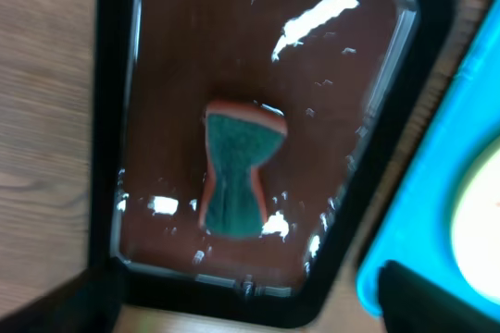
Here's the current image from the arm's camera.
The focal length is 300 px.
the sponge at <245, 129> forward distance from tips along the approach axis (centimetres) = 11.1
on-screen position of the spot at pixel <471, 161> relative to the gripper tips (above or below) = above
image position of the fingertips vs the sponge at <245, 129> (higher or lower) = lower
